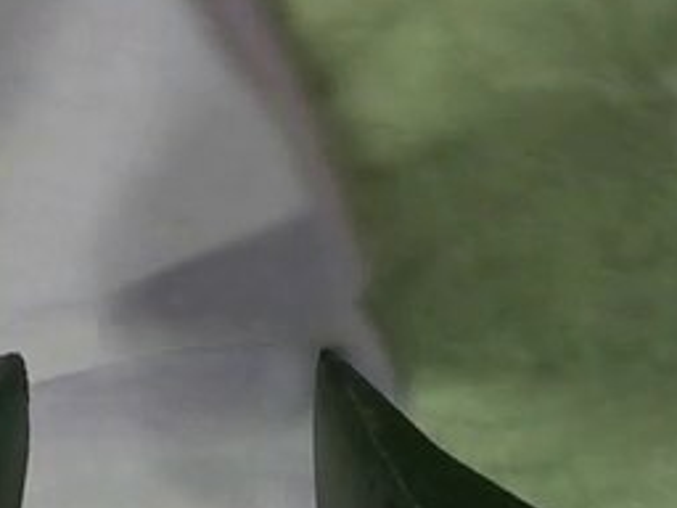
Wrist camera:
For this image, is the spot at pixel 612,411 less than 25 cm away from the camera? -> Yes.
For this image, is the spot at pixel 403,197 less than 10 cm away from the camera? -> No.
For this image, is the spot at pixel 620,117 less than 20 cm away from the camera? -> Yes.
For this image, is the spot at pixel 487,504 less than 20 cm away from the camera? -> Yes.
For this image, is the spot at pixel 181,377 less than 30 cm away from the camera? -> Yes.
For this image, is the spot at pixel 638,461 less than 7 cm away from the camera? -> No.
